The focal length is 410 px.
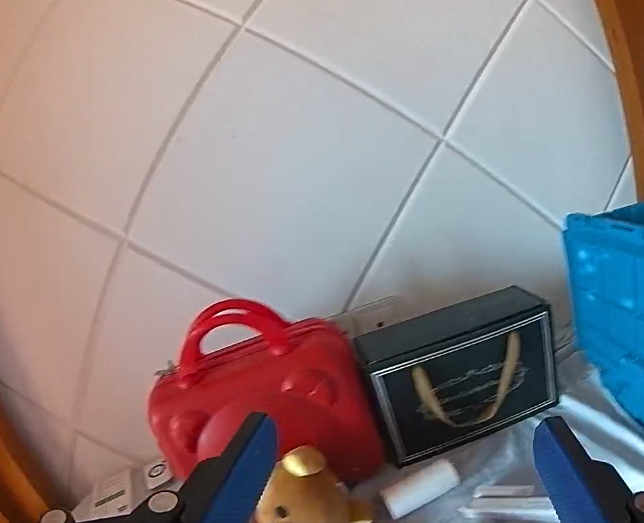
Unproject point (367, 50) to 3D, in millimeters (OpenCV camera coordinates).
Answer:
(65, -377, 665)

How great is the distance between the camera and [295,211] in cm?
70.1

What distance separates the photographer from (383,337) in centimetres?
57.2

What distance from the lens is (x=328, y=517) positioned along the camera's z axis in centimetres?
39.0

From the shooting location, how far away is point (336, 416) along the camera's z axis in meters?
0.488

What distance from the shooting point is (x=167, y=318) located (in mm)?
704

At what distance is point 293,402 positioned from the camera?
0.475 meters

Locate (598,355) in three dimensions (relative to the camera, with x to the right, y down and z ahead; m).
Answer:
(0.350, 0.115, 0.430)

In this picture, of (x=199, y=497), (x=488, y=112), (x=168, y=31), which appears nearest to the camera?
(x=199, y=497)

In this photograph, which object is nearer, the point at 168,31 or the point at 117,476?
the point at 168,31

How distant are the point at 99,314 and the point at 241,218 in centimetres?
32.4

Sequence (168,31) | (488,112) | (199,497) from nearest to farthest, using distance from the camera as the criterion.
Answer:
(199,497) < (168,31) < (488,112)

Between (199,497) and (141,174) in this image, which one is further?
(141,174)

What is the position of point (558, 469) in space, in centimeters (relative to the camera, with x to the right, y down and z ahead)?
(5.7, 5.1, 8.0)

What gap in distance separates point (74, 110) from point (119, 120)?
0.342ft

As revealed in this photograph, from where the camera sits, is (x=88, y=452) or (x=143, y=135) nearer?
(x=143, y=135)

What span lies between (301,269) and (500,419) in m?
0.410

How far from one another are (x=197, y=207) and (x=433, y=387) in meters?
0.476

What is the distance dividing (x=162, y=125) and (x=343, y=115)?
1.028 feet

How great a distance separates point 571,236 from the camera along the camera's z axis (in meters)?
0.439

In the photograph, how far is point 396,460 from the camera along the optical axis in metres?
0.535

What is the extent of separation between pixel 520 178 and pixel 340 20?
1.500 ft

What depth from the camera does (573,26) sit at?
0.682 meters
